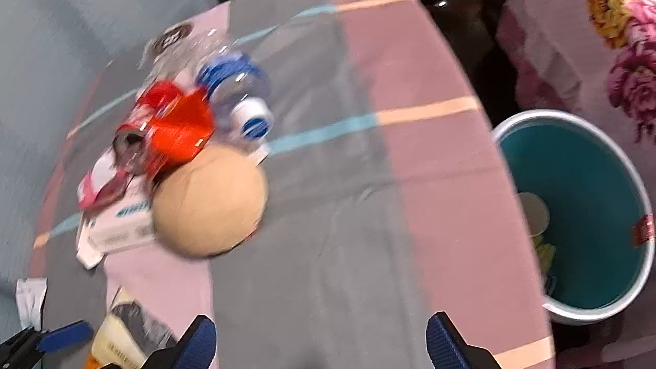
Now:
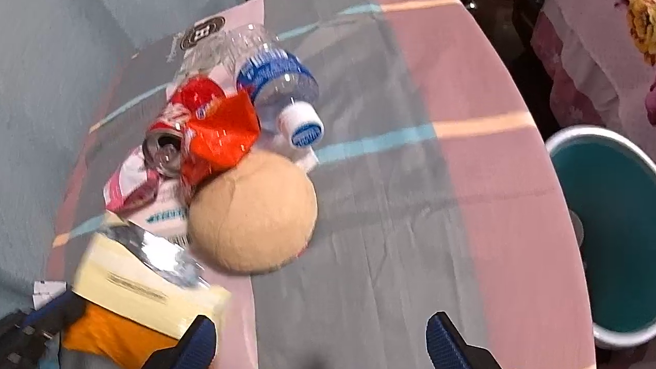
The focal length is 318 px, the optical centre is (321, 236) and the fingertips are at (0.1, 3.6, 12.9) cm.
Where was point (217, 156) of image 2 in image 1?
[175, 150]
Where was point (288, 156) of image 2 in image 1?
[242, 149]
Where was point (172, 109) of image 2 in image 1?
[138, 110]
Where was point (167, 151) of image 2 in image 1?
[134, 150]
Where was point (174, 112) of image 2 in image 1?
[140, 113]
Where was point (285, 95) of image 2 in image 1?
[239, 93]
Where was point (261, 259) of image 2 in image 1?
[214, 242]
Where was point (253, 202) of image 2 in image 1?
[205, 190]
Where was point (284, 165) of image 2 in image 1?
[236, 157]
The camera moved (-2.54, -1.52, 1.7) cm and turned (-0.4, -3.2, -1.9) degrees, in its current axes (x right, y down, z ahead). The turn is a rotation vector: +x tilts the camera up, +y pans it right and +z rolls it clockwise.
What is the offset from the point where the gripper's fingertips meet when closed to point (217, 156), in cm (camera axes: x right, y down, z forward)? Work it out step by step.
In image 1: (175, 150)
Lens distortion: too large to triangulate
Depth ≈ 20.8 cm
Right of the camera ≈ -7.3 cm
Down from the camera ≈ -5.6 cm
From the fingertips = (right, down, depth) - fingertips = (-7.3, -5.6, 20.8) - (0.1, 3.6, 12.9) = (-7.4, -9.2, 7.9) cm
If I closed now, would that point be between the fingertips? no
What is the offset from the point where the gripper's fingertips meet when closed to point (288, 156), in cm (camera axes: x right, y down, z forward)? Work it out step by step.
In image 1: (242, 149)
Lens distortion: too large to triangulate
Depth ≈ 26.3 cm
Right of the camera ≈ -2.8 cm
Down from the camera ≈ -6.8 cm
From the fingertips = (right, down, depth) - fingertips = (-2.8, -6.8, 26.3) - (0.1, 3.6, 12.9) = (-2.9, -10.4, 13.4) cm
If I closed now, would that point be between the fingertips? no
